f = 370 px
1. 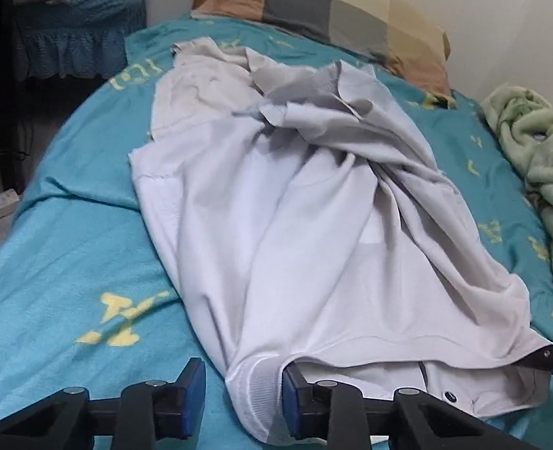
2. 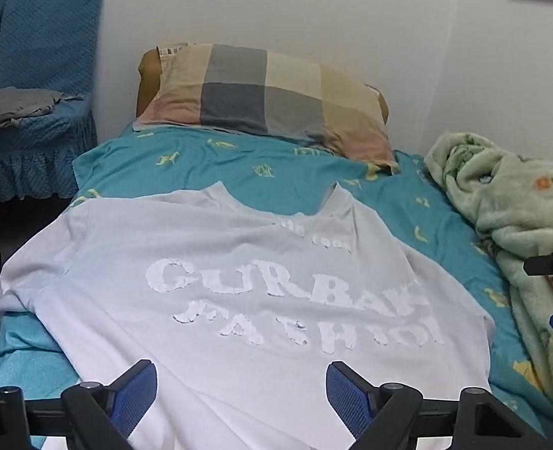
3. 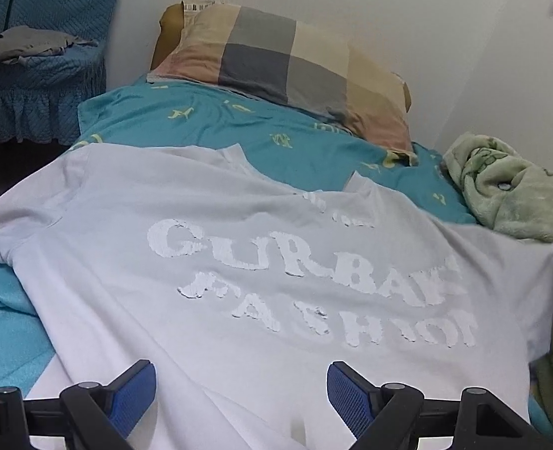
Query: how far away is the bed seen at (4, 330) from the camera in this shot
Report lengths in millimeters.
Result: About 202 mm.
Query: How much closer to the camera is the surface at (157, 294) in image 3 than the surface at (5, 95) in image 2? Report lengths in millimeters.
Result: 660 mm.
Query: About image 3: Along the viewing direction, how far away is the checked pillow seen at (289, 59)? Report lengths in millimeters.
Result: About 946 mm.
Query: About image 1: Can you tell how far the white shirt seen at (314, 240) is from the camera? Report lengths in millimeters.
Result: About 206 mm.
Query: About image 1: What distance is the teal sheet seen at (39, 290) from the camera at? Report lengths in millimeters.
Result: About 181 mm.
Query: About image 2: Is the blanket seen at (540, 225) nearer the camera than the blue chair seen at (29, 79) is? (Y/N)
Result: Y.
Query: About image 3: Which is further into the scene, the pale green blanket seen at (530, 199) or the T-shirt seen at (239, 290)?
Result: The pale green blanket.
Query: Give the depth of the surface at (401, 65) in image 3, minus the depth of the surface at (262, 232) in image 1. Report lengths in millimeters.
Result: 1064 mm.
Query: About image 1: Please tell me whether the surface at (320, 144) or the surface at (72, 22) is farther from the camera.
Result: The surface at (72, 22).
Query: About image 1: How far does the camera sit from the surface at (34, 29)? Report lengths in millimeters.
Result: About 702 mm.
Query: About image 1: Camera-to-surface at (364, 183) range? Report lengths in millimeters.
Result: About 253 mm.
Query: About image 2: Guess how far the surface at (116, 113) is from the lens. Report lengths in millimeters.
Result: About 1247 mm.
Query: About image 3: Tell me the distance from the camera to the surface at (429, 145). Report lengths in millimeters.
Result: About 1473 mm.
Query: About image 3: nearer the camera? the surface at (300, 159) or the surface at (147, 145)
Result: The surface at (147, 145).
